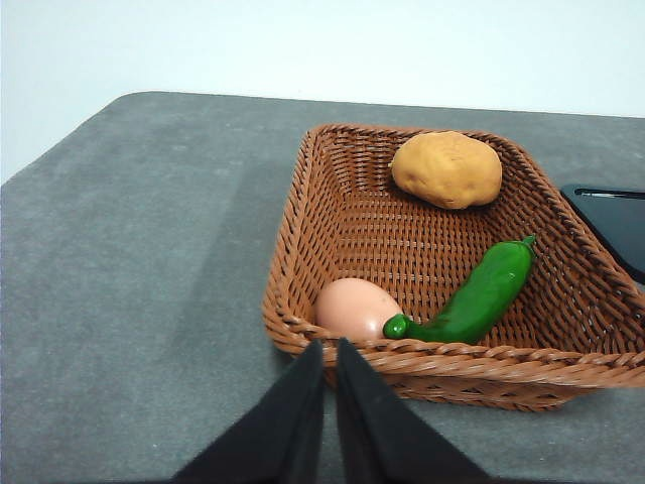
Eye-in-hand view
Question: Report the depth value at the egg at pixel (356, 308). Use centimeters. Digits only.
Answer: 24.1

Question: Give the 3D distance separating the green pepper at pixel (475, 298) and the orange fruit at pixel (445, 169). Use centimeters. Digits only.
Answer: 13.7

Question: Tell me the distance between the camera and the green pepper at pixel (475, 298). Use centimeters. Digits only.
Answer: 27.0

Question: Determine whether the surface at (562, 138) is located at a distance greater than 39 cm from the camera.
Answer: yes

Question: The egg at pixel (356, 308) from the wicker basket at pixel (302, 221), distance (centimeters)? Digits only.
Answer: 7.1

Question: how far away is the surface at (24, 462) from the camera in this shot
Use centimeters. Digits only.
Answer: 20.7

